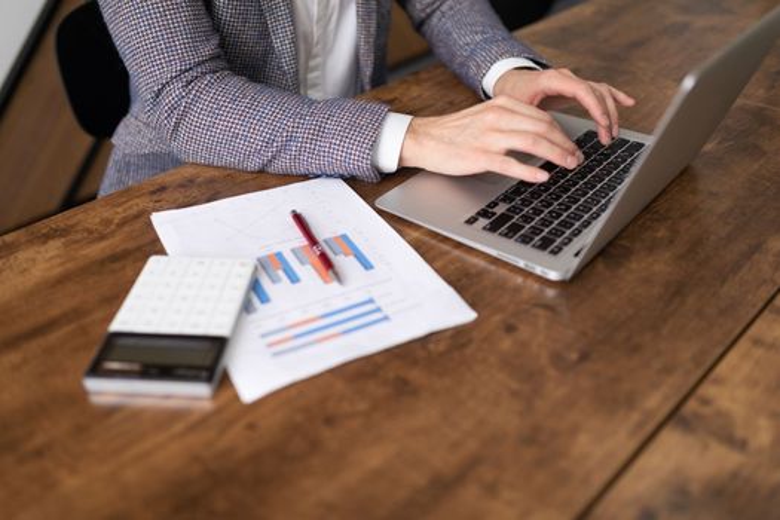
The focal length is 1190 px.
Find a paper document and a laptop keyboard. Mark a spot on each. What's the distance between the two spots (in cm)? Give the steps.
Paper document: pixel (303, 288), depth ≈ 112.9 cm
Laptop keyboard: pixel (560, 198), depth ≈ 123.9 cm
Gap across the image ≈ 27.6 cm
Depth gap = 123.9 − 112.9 = 11.0 cm
Distance = √(gap across the image² + depth gap²) = √(27.6² + 11.0²) = 29.7 cm
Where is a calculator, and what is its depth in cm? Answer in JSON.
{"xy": [173, 329], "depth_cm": 106.1}
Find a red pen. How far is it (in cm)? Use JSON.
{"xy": [314, 244], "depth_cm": 117.8}
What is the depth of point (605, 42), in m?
1.685
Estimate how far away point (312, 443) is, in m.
0.988
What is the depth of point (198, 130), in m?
1.333
